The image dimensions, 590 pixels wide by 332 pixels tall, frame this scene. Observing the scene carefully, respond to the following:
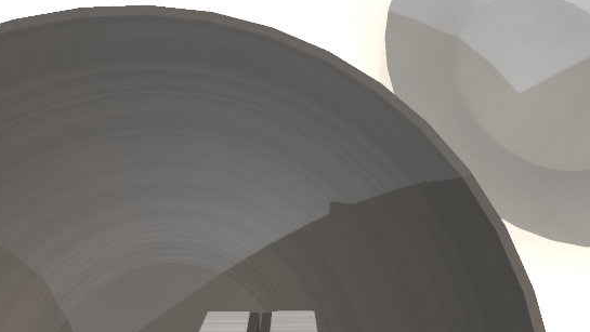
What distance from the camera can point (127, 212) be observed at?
0.612 feet

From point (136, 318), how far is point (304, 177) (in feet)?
0.241

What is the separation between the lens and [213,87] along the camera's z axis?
167mm

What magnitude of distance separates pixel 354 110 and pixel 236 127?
0.138 feet

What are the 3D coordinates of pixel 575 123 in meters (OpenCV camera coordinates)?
(0.122, -0.018, 0.229)

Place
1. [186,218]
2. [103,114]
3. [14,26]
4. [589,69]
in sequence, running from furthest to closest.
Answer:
[589,69] > [186,218] > [103,114] > [14,26]

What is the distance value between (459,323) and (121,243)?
4.48 inches

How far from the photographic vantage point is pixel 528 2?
24.8 centimetres

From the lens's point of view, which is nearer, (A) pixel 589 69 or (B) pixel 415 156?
(B) pixel 415 156

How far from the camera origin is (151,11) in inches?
5.69

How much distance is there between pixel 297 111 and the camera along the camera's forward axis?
0.545 feet

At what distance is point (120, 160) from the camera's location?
7.07 inches

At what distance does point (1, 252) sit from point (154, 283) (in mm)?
48

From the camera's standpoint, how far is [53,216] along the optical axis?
0.178 metres

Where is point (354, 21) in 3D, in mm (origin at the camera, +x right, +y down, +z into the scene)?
(27, -65, 238)

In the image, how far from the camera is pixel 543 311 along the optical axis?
203mm

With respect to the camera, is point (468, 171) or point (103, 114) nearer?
point (468, 171)
